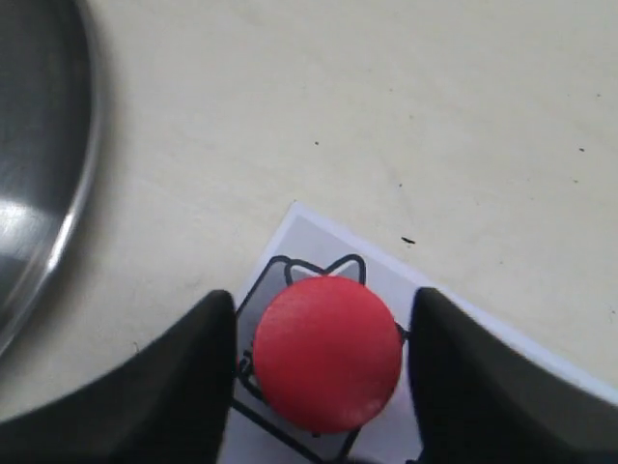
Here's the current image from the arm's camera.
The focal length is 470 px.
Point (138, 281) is 0 mm above the table.
